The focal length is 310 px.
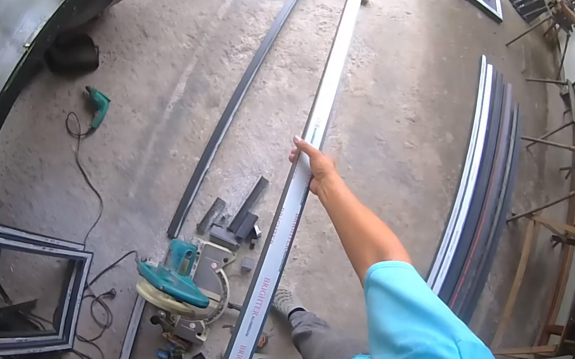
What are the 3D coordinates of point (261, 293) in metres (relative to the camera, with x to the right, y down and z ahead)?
(-0.049, 0.223, 0.563)

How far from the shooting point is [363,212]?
0.49 m

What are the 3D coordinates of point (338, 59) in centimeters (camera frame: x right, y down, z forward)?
(14.6, -33.9, 80.8)

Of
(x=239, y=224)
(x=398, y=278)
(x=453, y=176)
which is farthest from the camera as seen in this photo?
(x=453, y=176)

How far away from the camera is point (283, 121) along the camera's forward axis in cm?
150.6

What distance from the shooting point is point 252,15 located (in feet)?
5.23

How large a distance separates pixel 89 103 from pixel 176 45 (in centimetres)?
58.0

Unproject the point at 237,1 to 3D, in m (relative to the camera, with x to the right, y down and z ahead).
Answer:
(-0.295, -1.100, 1.625)

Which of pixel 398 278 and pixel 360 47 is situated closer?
pixel 398 278

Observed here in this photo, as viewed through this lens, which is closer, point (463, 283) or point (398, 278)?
point (398, 278)

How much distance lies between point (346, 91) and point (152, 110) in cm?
101.1

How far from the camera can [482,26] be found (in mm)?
1954

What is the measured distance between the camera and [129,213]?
4.244 ft

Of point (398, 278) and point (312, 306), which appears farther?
point (312, 306)

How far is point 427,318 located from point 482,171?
1.73 m

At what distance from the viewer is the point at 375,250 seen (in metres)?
0.43

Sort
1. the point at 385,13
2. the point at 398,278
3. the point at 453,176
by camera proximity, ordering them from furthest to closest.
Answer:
the point at 385,13
the point at 453,176
the point at 398,278

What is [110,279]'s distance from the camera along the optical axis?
1.21m

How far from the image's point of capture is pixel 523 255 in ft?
4.58

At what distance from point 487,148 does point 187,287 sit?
1847 millimetres

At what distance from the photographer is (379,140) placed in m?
1.53

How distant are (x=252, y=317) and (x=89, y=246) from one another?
3.655 feet

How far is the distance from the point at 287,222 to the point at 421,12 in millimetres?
2074
